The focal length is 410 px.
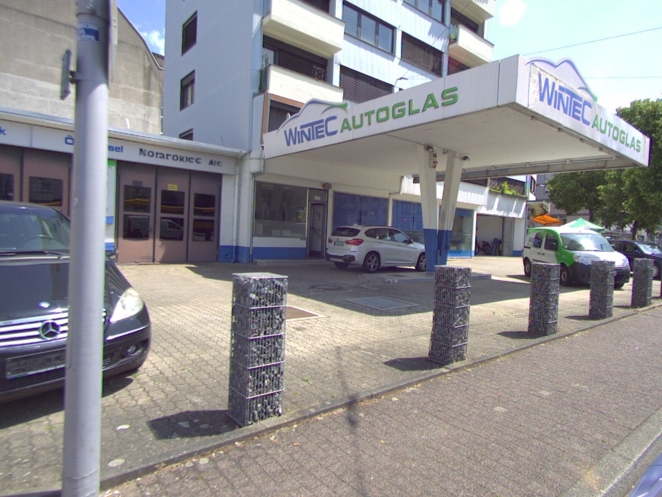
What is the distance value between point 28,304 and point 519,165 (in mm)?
15420

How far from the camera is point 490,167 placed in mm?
15996

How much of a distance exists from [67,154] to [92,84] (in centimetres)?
1252

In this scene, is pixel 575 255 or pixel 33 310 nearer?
pixel 33 310

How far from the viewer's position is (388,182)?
1867 centimetres

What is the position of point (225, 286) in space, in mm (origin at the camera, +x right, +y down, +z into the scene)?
(-2402, 824, 9503)

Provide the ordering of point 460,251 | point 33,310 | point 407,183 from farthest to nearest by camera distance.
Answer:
point 460,251, point 407,183, point 33,310

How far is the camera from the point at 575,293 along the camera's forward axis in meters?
10.2

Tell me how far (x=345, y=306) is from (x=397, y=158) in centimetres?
897

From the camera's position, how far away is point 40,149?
12.0 m

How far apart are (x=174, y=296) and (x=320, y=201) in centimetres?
1004

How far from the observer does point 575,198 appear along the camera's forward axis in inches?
1815

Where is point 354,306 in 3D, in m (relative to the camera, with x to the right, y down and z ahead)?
(0.43, 0.99, 7.41)

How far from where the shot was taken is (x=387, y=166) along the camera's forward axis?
16.9m

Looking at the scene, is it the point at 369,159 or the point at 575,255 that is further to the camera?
the point at 369,159

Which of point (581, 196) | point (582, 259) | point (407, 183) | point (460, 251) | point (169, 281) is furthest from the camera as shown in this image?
point (581, 196)

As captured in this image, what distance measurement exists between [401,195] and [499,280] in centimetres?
811

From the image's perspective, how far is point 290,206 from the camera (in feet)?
65.0

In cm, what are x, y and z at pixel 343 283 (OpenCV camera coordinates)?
(32, 85, 1049)

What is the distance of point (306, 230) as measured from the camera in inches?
662

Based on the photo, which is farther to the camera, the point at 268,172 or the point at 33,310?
the point at 268,172

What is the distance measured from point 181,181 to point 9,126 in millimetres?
4743

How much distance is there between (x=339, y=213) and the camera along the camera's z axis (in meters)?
18.0
